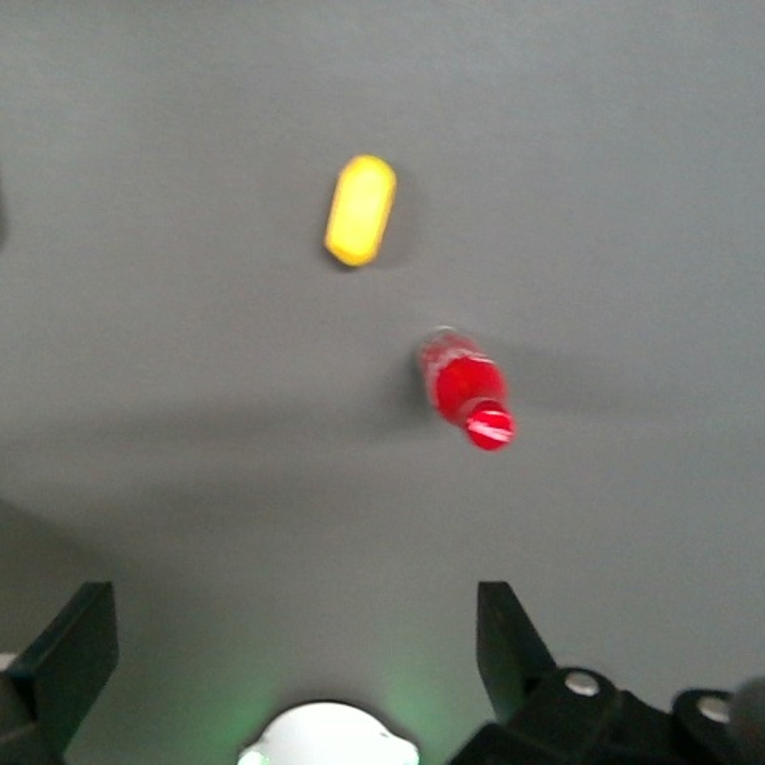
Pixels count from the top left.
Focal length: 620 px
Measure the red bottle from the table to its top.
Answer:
Its top is 18.5 centimeters up.
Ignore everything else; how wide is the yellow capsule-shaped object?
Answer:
Probably around 4.3 centimeters.
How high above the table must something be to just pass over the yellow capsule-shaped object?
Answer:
It reaches 4.5 centimeters.
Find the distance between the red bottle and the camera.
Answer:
The depth is 40.2 centimeters.
